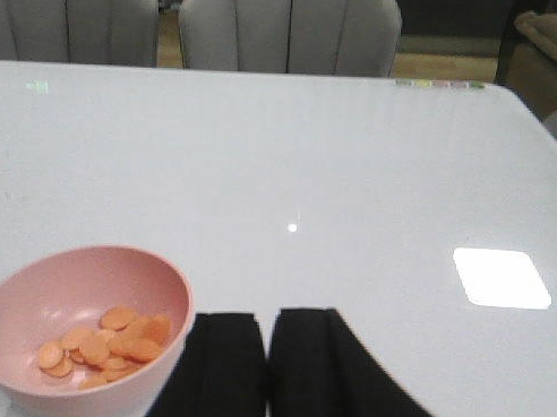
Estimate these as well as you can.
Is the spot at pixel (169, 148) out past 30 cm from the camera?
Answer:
yes
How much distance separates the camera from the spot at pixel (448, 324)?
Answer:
approximately 44 cm
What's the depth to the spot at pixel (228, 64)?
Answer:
approximately 127 cm
